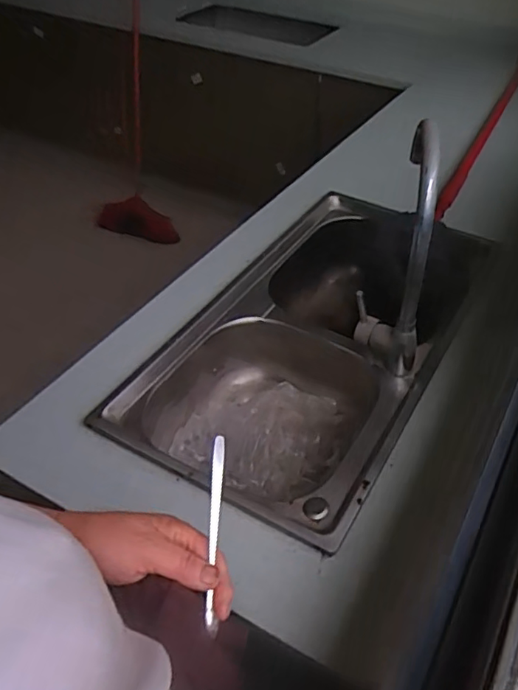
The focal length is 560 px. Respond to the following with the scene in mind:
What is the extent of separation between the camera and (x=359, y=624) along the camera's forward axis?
605mm

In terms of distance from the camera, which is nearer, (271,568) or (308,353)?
(271,568)

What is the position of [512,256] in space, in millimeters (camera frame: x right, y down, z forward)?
(507, -177, 1050)

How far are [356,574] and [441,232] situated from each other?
73.2 cm

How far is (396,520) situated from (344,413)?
0.856ft

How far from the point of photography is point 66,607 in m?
0.257

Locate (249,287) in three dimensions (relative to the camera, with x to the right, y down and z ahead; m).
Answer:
(-0.011, -0.107, 1.022)

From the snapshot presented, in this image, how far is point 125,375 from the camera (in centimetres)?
88.2

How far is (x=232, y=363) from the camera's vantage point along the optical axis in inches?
40.03

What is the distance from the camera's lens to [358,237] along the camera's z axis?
1.188 m

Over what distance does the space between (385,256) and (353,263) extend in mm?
119

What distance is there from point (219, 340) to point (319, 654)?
1.835 feet

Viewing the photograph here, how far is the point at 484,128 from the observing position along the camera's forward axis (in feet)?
5.020

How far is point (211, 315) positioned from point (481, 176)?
933 mm

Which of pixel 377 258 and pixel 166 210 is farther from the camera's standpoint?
pixel 166 210

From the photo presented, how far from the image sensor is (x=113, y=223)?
2.683 m

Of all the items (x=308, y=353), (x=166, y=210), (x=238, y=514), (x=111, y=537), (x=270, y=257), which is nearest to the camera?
(x=111, y=537)

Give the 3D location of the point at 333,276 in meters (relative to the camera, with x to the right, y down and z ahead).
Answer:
(0.184, -0.163, 1.299)

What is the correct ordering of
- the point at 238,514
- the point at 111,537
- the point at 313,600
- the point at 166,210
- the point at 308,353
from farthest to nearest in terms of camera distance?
1. the point at 166,210
2. the point at 308,353
3. the point at 238,514
4. the point at 313,600
5. the point at 111,537

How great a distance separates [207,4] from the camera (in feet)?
7.718

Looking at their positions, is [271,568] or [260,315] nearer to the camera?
[271,568]

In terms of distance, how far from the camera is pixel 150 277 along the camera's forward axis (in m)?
2.754

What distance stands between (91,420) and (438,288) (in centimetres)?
61.8
